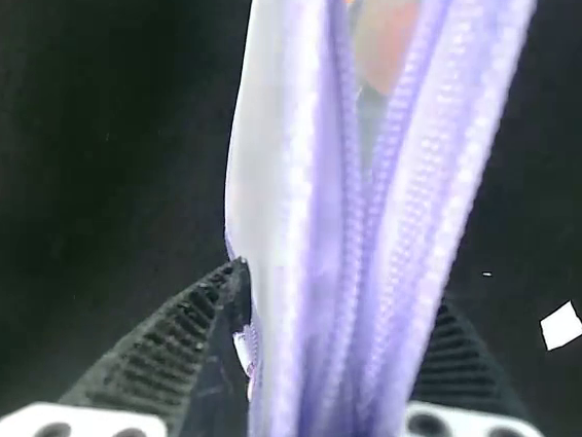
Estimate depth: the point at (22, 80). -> 24.0cm.
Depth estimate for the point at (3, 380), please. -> 26.7cm.
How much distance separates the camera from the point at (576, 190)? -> 26.4cm.
